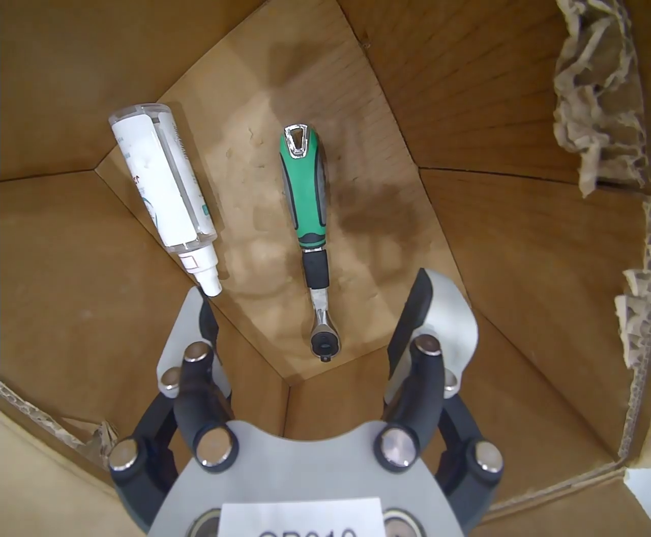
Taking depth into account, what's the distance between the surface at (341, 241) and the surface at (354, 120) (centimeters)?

Roughly 9.6 cm

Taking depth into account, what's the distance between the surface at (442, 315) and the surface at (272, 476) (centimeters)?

Roughly 6.8 cm

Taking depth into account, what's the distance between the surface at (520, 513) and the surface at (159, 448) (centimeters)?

Roughly 17.8 cm

